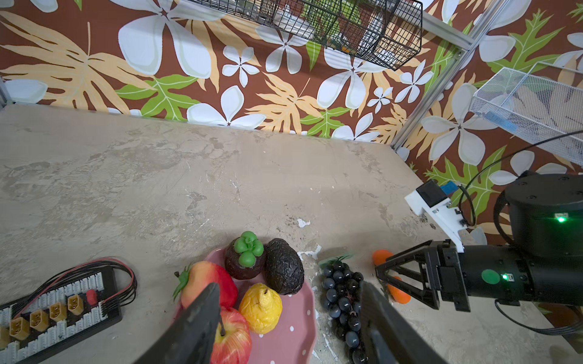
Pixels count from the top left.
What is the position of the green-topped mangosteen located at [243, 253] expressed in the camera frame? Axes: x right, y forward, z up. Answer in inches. [-2.6, 11.3, -3.8]
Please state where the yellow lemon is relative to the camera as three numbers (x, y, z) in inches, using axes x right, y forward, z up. [-1.5, 10.1, -5.9]
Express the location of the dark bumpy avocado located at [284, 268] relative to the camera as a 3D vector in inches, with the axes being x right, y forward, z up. [-0.3, 11.6, -4.7]
